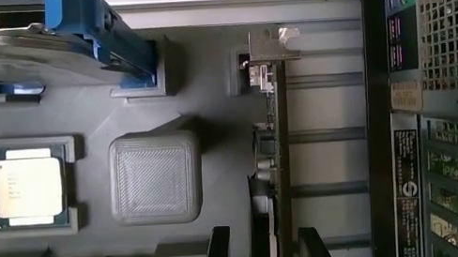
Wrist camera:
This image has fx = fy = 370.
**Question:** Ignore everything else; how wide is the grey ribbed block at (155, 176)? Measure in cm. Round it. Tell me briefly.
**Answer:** Just about 3 centimetres.

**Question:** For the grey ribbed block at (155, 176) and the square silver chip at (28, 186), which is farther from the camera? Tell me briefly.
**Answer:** The square silver chip, by depth.

